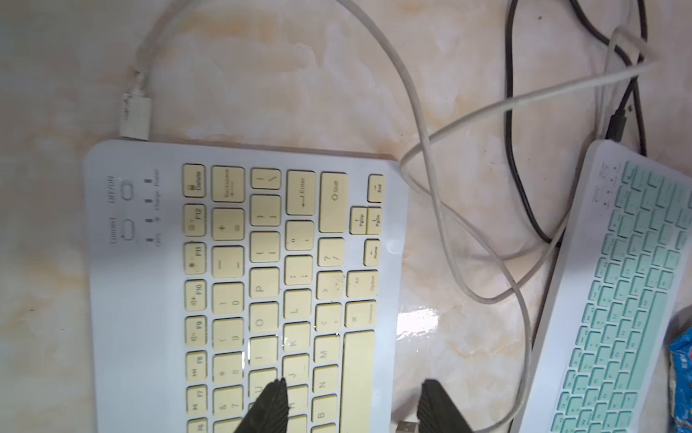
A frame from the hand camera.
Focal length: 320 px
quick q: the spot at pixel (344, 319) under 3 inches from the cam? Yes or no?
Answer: no
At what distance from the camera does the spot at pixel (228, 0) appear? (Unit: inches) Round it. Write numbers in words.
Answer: six inches
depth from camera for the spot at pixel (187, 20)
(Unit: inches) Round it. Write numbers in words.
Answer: five inches
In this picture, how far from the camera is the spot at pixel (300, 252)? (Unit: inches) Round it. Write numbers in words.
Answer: six inches
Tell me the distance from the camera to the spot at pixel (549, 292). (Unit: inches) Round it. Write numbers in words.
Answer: nine inches
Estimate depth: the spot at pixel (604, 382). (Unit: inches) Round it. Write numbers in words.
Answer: ten inches
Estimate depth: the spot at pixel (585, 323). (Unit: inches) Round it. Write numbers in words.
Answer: nine inches
